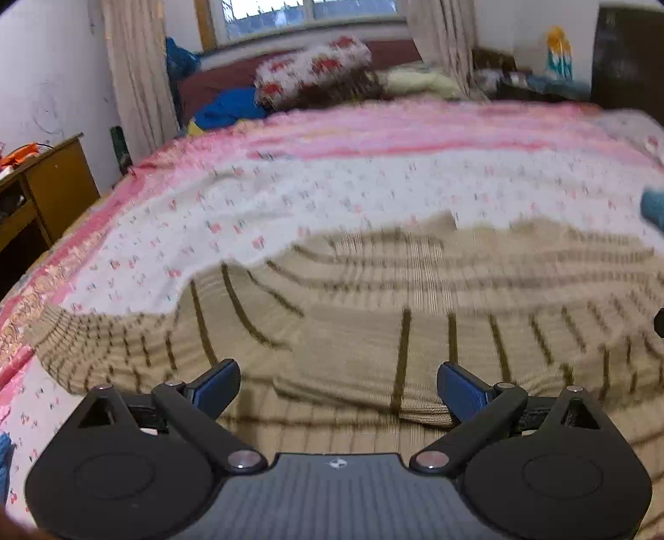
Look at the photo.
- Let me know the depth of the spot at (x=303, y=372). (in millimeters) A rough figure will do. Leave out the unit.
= 167
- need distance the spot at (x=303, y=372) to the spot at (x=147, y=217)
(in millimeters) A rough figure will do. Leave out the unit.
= 392
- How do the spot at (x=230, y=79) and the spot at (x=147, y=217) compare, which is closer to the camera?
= spot at (x=147, y=217)
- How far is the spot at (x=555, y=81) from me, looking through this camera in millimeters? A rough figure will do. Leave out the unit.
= 1043
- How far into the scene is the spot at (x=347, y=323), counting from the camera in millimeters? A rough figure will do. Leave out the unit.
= 196
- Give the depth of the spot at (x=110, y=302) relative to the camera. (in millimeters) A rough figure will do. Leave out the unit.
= 278
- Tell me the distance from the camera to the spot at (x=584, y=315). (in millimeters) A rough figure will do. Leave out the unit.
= 171
